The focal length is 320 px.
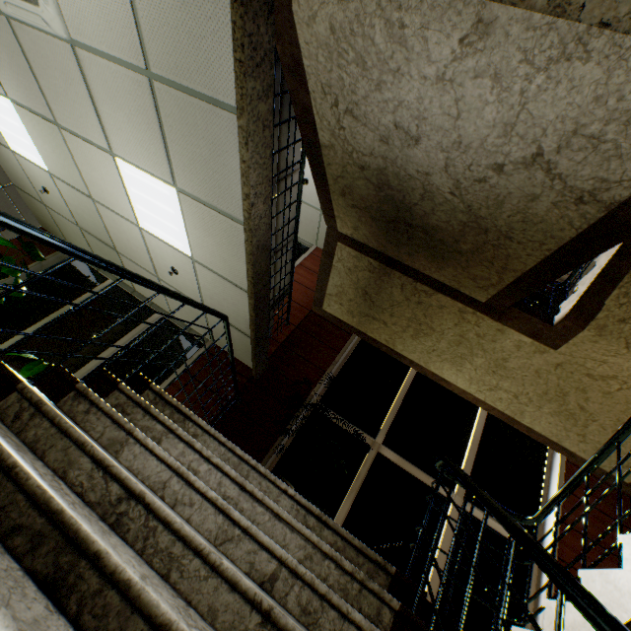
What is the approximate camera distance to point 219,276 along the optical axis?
13.3 feet

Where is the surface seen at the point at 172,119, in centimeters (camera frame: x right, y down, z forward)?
(-126, -172, 277)

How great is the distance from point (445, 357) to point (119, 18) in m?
5.51

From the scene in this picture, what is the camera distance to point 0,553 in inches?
39.5

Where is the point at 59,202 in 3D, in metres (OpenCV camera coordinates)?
(-4.42, -1.95, 5.45)

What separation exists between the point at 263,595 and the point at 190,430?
4.72 feet

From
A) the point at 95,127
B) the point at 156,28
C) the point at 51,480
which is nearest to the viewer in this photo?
the point at 51,480

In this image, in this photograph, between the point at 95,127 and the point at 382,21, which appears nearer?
the point at 382,21

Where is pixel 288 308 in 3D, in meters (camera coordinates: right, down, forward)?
(-0.49, -0.13, 5.74)

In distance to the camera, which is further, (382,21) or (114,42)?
(114,42)

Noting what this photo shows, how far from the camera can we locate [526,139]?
1.86m

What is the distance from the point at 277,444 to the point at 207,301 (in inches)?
94.0

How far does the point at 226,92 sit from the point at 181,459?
2593 mm

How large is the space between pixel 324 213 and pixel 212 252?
166 centimetres

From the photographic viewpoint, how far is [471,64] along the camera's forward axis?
5.44ft

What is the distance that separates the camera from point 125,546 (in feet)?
4.14

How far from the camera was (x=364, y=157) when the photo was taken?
2836mm

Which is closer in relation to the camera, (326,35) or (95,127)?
(326,35)

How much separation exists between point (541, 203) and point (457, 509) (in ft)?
6.98

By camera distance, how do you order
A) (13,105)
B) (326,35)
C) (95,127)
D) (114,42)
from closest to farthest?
(326,35)
(114,42)
(95,127)
(13,105)

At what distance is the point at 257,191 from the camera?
2.77 metres

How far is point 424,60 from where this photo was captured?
5.82 ft

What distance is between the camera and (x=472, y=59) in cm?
164
